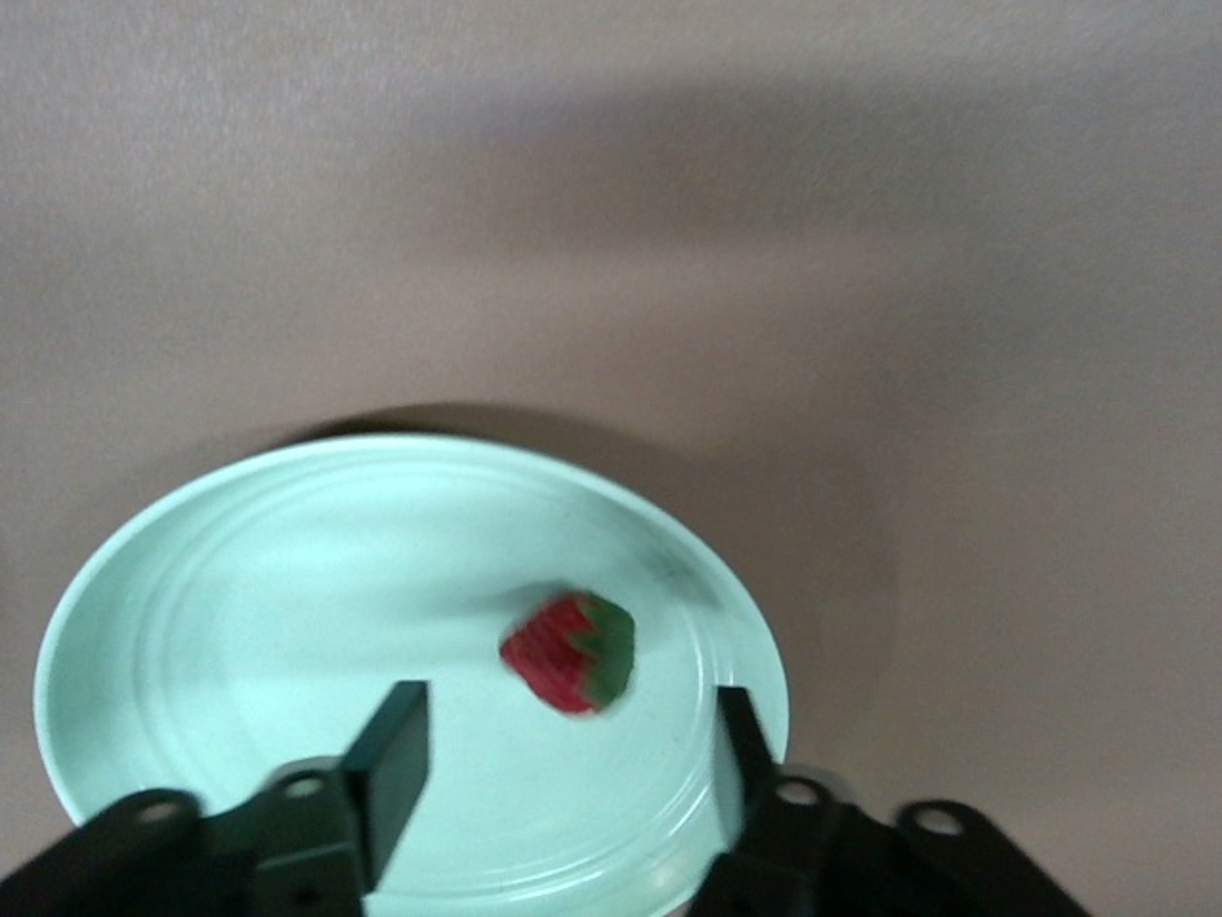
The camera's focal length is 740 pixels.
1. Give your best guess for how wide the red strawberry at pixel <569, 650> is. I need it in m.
It measures about 0.031 m.
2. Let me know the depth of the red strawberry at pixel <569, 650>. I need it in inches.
It's about 7.5 in away.
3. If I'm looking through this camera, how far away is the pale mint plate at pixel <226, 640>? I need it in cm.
Looks like 20.7 cm.
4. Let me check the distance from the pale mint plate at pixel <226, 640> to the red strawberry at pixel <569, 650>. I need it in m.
~0.099 m
